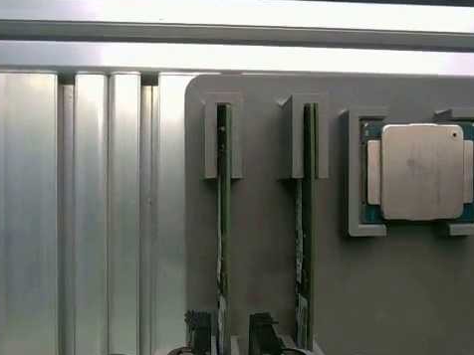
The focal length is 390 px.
Estimate the square silver processor's real width, not how big it looks in the image. -> Approximately 38 mm
In this picture, how far from the camera is the square silver processor? -> Approximately 173 mm
In this picture, how far from the camera is the grey plastic holder at (213, 98)? -> Approximately 164 mm
